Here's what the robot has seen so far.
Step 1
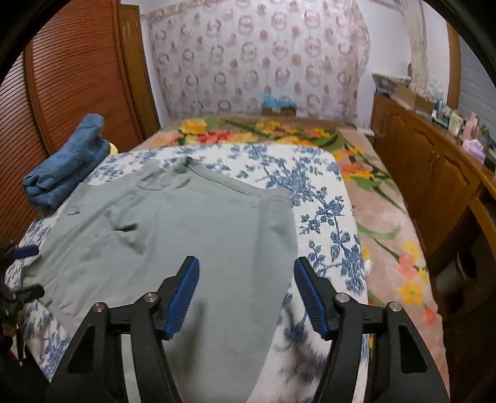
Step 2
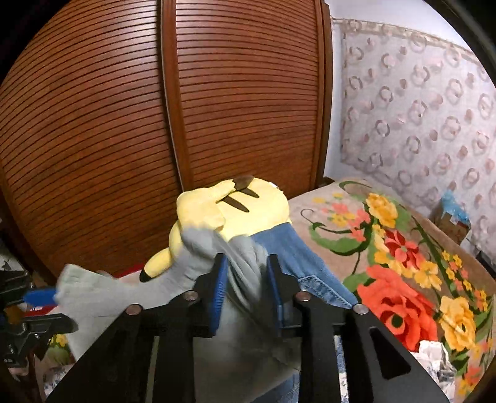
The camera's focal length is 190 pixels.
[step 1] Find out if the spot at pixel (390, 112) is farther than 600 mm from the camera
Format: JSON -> {"estimate": true}
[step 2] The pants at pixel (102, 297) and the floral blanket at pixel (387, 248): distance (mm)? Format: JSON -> {"estimate_mm": 832}
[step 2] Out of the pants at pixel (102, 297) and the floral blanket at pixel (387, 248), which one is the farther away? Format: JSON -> {"estimate": "floral blanket"}
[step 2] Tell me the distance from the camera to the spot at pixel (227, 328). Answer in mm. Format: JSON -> {"estimate_mm": 122}
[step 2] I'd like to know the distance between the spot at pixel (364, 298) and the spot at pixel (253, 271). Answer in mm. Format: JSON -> {"estimate_mm": 511}
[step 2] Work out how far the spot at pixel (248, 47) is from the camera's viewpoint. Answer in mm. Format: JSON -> {"estimate_mm": 491}
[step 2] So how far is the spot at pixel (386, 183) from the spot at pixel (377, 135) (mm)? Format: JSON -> {"estimate_mm": 420}
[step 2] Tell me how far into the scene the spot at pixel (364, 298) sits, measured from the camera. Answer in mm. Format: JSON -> {"estimate_mm": 460}
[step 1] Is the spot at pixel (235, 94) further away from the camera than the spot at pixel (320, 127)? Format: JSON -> {"estimate": true}
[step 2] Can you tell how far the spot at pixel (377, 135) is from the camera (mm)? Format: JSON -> {"estimate_mm": 1296}
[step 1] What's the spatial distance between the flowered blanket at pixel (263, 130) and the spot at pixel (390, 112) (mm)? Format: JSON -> {"estimate_mm": 1391}
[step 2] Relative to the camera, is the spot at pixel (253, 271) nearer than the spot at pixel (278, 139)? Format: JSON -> {"estimate": true}
